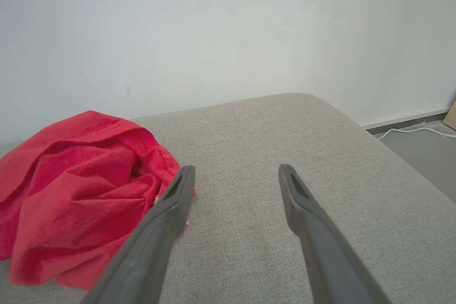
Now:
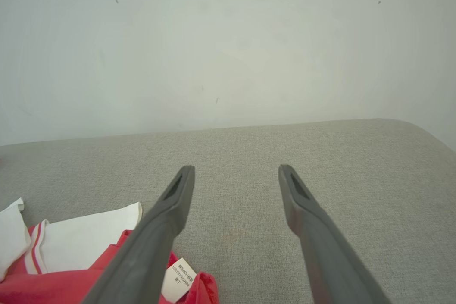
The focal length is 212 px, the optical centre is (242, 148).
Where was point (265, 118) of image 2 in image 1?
[184, 105]
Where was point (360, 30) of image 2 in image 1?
[258, 12]
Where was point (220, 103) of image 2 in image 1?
[133, 94]
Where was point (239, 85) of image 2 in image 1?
[149, 73]
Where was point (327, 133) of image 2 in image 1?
[234, 110]
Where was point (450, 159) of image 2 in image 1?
[336, 119]
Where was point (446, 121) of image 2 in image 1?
[347, 91]
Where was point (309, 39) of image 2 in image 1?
[211, 22]
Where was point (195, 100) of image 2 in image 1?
[103, 93]
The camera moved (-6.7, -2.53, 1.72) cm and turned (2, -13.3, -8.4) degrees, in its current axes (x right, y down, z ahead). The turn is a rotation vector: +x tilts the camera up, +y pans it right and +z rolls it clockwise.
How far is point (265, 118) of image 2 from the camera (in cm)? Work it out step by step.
Same point in image 1: (184, 105)
Lens distortion: small
With the camera's turn undone = (184, 105) rotated by (-2, 13.3, 8.4) degrees = (241, 110)
Parallax in x = 241 − 265 = -24 px
Pixels from centre = 241 − 242 = -1 px
Depth = (focal length × move right − pixels from centre × move ahead) ÷ parallax = (212 × (-6.7) − (-1) × 1.72) ÷ (-24) = (-1420.4 − (-1.72)) ÷ (-24) = -1418.68 ÷ (-24) = 59.1 cm
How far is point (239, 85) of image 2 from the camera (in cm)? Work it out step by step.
Same point in image 1: (149, 73)
Lens distortion: small
With the camera's turn undone = (149, 73) rotated by (-2, 13.3, 8.4) degrees = (214, 77)
Parallax in x = 214 − 239 = -25 px
Pixels from centre = 214 − 242 = -28 px
Depth = (focal length × move right − pixels from centre × move ahead) ÷ parallax = (212 × (-6.7) − (-28) × 1.72) ÷ (-25) = (-1420.4 − (-48.16)) ÷ (-25) = -1372.24 ÷ (-25) = 54.9 cm
